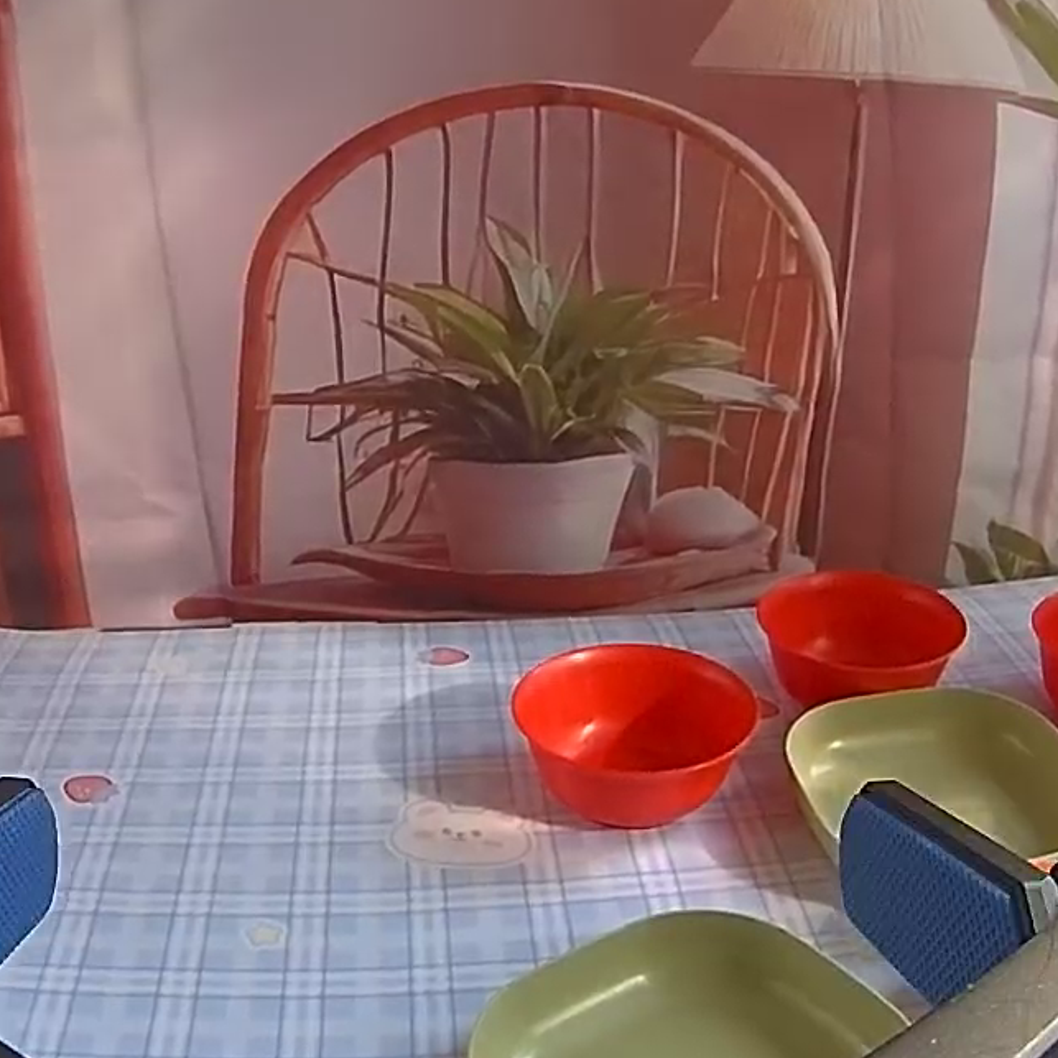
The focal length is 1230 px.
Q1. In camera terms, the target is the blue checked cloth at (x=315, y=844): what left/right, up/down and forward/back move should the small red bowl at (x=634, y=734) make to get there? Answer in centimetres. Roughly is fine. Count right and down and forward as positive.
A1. -17, +4, -6

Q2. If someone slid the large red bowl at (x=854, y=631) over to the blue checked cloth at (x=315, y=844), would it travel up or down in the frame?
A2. down

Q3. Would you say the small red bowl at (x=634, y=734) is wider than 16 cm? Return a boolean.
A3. false

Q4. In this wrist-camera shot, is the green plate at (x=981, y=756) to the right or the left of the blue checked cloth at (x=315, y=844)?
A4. right

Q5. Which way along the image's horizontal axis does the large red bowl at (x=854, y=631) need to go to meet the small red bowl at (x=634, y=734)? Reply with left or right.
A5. left

